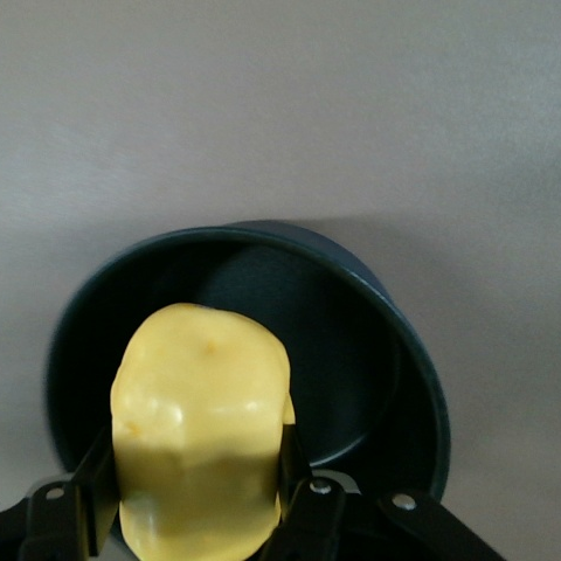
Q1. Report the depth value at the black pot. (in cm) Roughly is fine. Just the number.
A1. 25

